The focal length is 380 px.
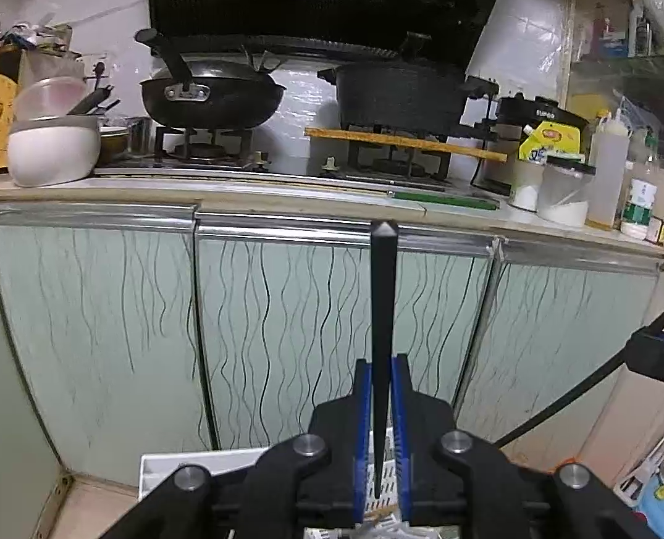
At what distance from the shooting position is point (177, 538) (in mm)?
52

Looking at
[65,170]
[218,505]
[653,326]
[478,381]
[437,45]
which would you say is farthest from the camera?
[437,45]

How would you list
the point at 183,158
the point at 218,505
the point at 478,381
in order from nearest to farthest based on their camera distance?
the point at 218,505, the point at 478,381, the point at 183,158

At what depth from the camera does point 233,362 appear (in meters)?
0.60

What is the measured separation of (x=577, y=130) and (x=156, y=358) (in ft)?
3.36

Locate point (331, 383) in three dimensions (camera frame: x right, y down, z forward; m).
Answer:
(-0.003, 0.192, 0.623)

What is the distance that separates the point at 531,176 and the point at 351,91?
15.97 inches

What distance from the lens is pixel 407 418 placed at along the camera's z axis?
0.09m

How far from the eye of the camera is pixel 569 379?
0.65 metres

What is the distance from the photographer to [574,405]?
26.87 inches

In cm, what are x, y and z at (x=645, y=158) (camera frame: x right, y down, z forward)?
(64.5, -24.3, 56.8)

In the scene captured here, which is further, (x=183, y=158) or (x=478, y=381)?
(x=183, y=158)

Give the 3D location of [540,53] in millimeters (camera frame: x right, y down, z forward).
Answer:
(641, -703, 932)

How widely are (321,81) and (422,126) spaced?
1.402 feet

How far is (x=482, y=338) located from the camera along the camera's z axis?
0.59 metres

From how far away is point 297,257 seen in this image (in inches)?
21.38

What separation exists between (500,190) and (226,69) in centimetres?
66.7

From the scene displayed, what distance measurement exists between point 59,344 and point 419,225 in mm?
674

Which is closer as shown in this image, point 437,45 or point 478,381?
point 478,381

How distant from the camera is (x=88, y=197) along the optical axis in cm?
49.0

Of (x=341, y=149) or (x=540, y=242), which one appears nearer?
(x=540, y=242)

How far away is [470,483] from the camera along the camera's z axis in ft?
0.21

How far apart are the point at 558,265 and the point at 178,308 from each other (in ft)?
2.04
